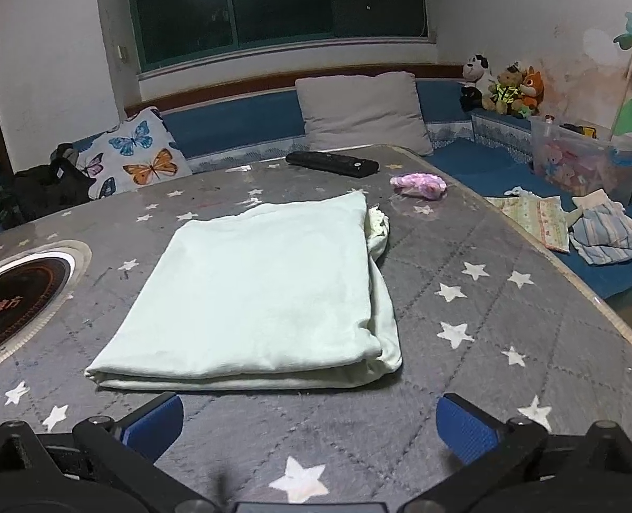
Comparing the grey cushion at [362, 108] and the black remote at [333, 162], the more distant object is the grey cushion.
From the lens, the butterfly pillow at [141, 153] is about 1603 mm away.
The camera's distance to the table at [573, 338] comes out to 207 mm.
The distance from the camera to the point at [268, 80] is 2080 mm.
The pale green garment at [267, 295] has a depth from the camera of 240 mm.
In camera coordinates, the point at [9, 445] has a depth of 60 mm.
